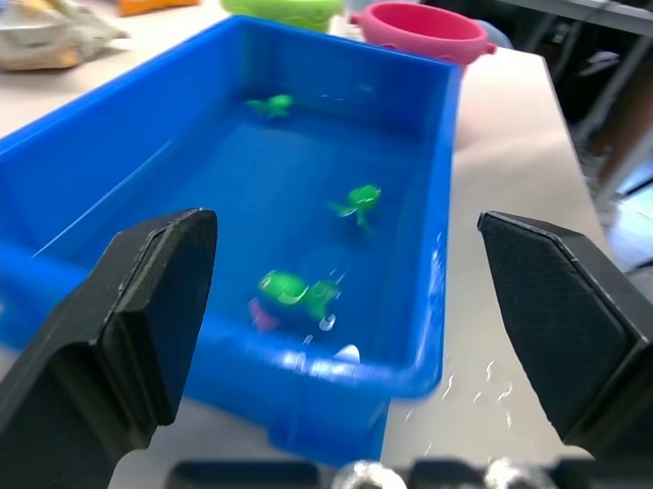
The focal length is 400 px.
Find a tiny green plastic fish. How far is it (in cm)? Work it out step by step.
Position in the image: (284, 287)
Edges: (266, 275), (328, 302)
Span in the image = sqrt((328 - 266)^2 + (302 - 275)^2) = 68 px
True span: about 3.5 cm
Distance from the camera = focal length * true span / span in the image = 400 * 3.5 / 68 = 20.6 cm
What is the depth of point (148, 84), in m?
0.24
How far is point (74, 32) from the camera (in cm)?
39.5
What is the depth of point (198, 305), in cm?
8.3
